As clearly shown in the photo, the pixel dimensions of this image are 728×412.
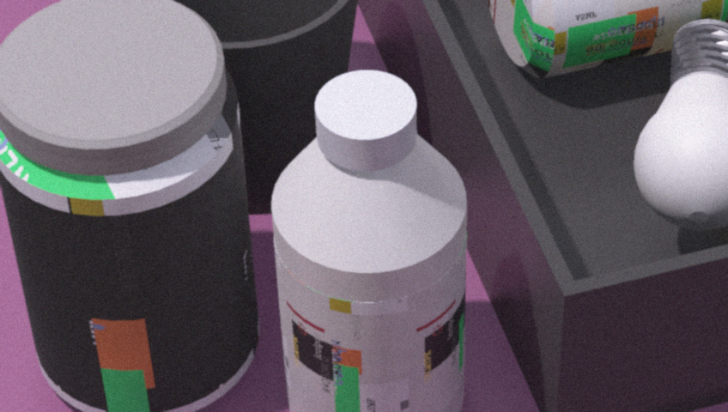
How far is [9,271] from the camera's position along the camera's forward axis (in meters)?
0.756

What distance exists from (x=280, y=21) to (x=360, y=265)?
0.608 feet

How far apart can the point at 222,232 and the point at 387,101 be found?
0.249 feet

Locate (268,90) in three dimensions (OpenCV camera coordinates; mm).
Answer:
(-33, -40, 716)

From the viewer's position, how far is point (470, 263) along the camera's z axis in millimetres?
753

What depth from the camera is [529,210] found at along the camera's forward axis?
0.666 metres

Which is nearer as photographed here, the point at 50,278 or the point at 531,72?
the point at 50,278

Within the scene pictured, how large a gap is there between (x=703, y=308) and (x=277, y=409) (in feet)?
0.488

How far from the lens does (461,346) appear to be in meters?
0.682

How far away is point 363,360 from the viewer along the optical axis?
0.654 metres

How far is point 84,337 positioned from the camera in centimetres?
67.1

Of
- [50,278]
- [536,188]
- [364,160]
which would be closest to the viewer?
[364,160]

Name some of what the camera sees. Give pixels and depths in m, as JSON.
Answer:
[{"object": "bottle", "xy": [371, 258], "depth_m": 0.624}, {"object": "bulb", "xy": [690, 133], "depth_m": 0.696}]

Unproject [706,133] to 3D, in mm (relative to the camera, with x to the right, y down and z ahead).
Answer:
(114, -24, 695)

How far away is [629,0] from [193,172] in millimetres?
214

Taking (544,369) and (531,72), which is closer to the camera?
(544,369)

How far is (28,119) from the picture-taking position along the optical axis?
617 millimetres

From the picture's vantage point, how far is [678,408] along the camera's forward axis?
0.700m
